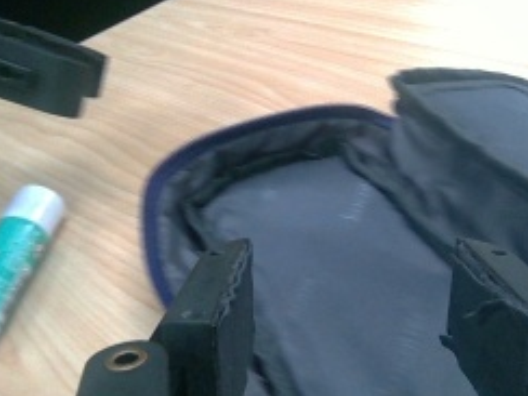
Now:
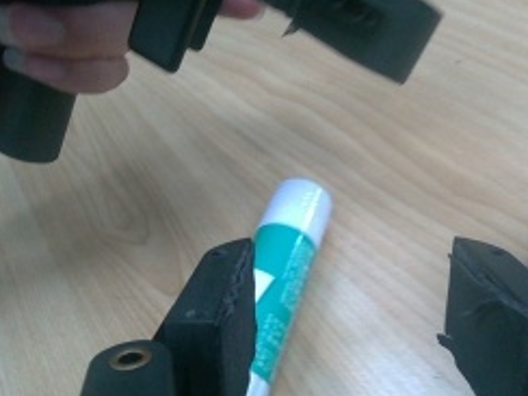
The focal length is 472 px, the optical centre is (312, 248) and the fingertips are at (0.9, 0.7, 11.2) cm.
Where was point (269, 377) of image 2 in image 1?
out of view
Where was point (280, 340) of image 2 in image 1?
[3, 291]
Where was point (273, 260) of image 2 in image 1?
out of view
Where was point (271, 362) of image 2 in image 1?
out of view
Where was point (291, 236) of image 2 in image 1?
[19, 224]
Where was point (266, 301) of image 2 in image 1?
out of view
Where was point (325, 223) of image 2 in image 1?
[59, 214]
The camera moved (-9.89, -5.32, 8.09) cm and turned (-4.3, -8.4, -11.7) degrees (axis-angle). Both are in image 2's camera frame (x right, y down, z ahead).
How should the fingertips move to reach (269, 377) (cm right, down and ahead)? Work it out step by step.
In image 1: out of view, so can't triangulate
Depth ≈ 14.9 cm
Right of the camera = (x - centre x) · depth / focal length = (269 - 312) · 14.9 / 472 = -1.4 cm
Down from the camera = (y - centre y) · depth / focal length = (377 - 248) · 14.9 / 472 = 4.1 cm
From the fingertips = (right, down, depth) - fingertips = (-1.4, 4.1, 14.9) - (0.9, 0.7, 11.2) = (-2.3, 3.4, 3.7) cm
Would closing now pinch that exact spot? no
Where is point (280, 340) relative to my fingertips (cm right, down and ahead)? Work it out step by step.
In image 1: (3, 291)
Lens distortion: small
Corrected for the turn = (3, 291) rotated by (4.3, 8.4, 11.7) degrees = (95, 202)
Shift in x = 95 - 280 = -185 px
Pixels from centre = 95 - 312 = -217 px
Depth = (focal length · move right - pixels from centre · move ahead) / shift = (472 · (-9.89) - (-217) · 8.09) / (-185) = (-4668.08 - (-1755.53)) / (-185) = -2912.55 / (-185) = 15.7 cm
Right of the camera = (x - centre x) · depth / focal length = (280 - 312) · 15.7 / 472 = -1.1 cm
Down from the camera = (y - centre y) · depth / focal length = (340 - 248) · 15.7 / 472 = 3.1 cm
From the fingertips = (right, down, depth) - fingertips = (-1.1, 3.1, 15.7) - (0.9, 0.7, 11.2) = (-2.0, 2.4, 4.5) cm
Would closing now pinch that exact spot? no
